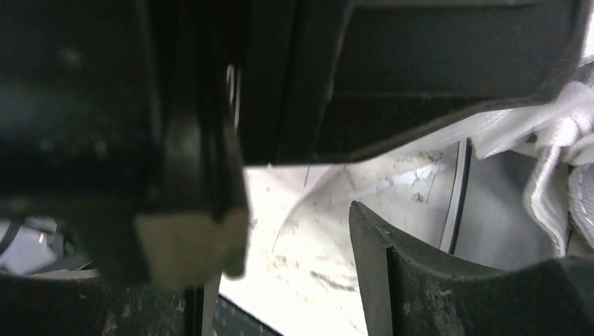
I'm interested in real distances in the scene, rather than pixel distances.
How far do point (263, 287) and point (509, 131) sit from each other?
191mm

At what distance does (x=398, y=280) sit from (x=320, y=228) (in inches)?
4.79

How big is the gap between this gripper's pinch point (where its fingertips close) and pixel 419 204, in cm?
7.3

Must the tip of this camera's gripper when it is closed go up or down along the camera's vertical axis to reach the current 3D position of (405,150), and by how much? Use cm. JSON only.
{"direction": "up", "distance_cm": 2.9}

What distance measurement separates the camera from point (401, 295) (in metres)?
0.073

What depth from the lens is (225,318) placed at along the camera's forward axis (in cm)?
25.6

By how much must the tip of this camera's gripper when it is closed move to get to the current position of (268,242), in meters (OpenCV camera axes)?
(-0.016, 0.033, 0.067)

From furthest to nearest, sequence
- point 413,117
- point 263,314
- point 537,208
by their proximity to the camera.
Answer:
point 263,314 > point 537,208 > point 413,117

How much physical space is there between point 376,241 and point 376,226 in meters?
0.013

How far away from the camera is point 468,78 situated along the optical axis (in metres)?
0.060

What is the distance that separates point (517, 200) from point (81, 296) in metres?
0.169

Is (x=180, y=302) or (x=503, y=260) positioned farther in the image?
(x=503, y=260)

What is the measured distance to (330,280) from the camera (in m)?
0.202

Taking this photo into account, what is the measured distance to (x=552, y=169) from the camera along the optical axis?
84 millimetres

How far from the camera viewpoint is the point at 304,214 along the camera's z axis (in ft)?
0.649

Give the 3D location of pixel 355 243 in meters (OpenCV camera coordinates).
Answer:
(0.024, 0.032, 0.131)

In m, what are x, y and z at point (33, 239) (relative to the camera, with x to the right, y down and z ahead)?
(-0.304, 0.081, 0.345)

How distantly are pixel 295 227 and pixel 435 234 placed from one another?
0.085 metres

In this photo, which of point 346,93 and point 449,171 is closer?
point 346,93

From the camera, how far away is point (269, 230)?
8.40 inches

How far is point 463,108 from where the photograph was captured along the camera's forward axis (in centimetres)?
6.3

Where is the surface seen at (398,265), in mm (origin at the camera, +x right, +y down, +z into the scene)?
(25, 24, 74)

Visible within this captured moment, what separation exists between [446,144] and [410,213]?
0.042m

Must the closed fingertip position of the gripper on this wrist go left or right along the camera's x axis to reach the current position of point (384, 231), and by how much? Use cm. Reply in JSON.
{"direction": "right", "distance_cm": 3.4}

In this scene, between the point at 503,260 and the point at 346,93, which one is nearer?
the point at 346,93

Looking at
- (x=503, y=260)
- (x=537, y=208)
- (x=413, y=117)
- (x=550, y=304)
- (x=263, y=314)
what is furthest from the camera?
(x=263, y=314)

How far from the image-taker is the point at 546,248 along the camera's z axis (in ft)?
0.468
